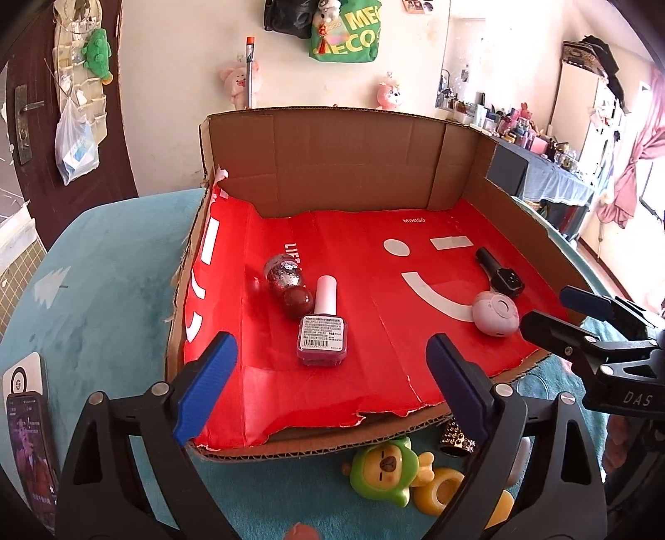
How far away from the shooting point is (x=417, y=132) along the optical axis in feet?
0.89

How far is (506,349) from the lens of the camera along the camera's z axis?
0.19 m

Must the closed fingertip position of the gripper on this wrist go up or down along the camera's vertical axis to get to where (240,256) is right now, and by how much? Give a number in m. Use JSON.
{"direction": "up", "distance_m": 0.043}

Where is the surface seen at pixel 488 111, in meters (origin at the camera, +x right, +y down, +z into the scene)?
(1.000, -0.975, 1.180)

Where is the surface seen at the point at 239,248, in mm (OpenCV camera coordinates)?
(-86, -16, 232)

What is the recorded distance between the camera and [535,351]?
17.7 cm

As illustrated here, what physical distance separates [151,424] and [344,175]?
11.75 inches

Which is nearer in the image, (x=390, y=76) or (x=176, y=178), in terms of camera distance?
(x=390, y=76)

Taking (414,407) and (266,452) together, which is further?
(414,407)

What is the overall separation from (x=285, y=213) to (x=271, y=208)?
1.9cm

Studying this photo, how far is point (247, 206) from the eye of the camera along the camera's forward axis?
28.2 cm

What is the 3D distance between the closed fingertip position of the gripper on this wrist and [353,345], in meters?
0.07

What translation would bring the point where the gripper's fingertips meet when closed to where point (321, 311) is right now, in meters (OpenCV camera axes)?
(-0.006, 0.000, 0.062)

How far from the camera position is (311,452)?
0.331ft

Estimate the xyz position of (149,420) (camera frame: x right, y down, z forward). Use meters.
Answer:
(-0.054, 0.046, 0.051)

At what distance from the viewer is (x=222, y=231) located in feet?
0.77

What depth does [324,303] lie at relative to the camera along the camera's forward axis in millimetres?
199

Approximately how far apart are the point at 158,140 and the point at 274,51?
0.73 m

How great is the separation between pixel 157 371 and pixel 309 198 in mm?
250

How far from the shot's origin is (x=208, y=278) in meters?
0.19

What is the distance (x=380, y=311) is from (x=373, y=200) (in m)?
0.17

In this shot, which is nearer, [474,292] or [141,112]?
[474,292]

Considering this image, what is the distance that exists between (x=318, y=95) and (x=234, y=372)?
1.30 metres

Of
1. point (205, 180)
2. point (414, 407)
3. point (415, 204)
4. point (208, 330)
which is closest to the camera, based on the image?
point (414, 407)

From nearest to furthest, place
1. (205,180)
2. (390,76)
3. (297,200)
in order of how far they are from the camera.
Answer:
(205,180) → (297,200) → (390,76)

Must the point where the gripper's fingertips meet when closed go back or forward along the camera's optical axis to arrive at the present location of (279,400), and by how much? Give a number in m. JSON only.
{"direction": "forward", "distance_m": 0.022}

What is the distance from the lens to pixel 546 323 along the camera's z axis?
0.10 meters
